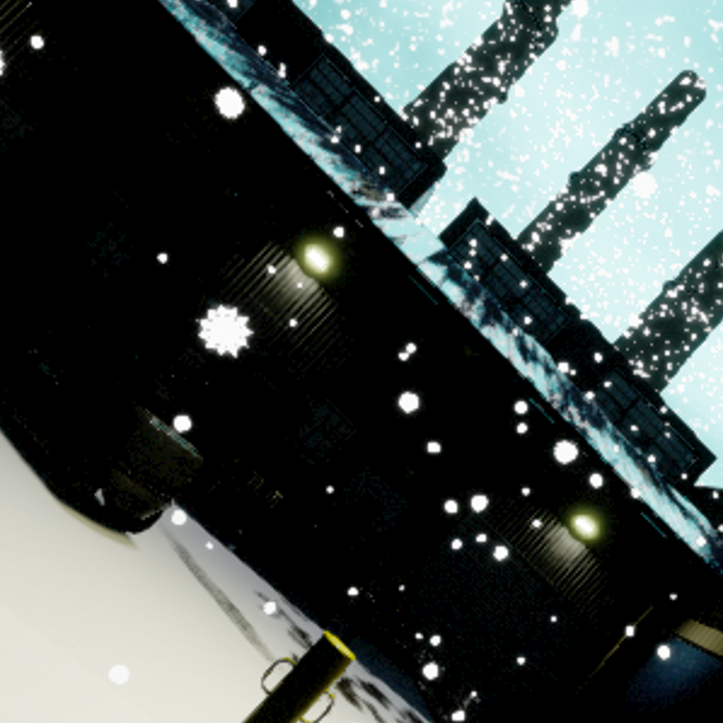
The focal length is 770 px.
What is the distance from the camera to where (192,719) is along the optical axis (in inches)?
210

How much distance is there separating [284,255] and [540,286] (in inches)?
316

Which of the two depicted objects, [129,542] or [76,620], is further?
[129,542]

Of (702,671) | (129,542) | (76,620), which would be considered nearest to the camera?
(76,620)

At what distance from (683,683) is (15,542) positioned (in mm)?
16573

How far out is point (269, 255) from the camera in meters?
19.6

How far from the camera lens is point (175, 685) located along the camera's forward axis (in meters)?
5.72

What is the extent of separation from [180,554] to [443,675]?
9797mm

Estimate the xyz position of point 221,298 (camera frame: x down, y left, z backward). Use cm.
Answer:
(-124, 313, -1931)

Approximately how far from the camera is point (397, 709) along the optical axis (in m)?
11.5

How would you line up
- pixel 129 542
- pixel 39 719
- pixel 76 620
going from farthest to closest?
pixel 129 542 → pixel 76 620 → pixel 39 719

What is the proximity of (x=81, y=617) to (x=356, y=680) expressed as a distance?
6490 mm

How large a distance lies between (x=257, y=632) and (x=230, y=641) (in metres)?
1.28

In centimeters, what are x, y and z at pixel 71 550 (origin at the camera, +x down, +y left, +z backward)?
(167, 244, -680)

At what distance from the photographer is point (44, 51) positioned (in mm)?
19650

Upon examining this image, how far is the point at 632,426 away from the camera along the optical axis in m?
21.1

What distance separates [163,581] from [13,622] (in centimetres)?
377

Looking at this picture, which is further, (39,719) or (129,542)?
(129,542)

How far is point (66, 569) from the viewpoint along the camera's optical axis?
629 cm

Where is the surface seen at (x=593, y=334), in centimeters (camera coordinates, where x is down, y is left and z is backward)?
(-67, -711, -2324)

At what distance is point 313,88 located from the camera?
76.8 feet

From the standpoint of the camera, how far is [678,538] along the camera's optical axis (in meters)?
13.4
